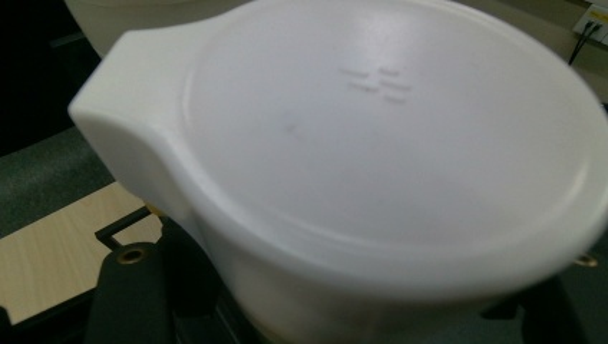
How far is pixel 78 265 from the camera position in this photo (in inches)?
18.12

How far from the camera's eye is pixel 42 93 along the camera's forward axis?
1287 millimetres

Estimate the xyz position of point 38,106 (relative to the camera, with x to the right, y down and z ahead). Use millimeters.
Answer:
(-1120, -274, 1305)

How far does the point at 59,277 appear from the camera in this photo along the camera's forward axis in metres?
0.449

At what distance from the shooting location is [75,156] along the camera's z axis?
149.8 cm

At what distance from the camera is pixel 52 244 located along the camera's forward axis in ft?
1.569

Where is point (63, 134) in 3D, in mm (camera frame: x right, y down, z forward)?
(-1222, -192, 1576)

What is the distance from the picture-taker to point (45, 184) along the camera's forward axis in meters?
1.398

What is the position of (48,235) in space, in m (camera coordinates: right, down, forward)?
(-0.402, 0.101, 0.487)

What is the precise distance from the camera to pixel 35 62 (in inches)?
47.30

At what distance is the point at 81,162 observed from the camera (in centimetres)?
148.1

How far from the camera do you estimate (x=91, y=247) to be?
1.576 feet
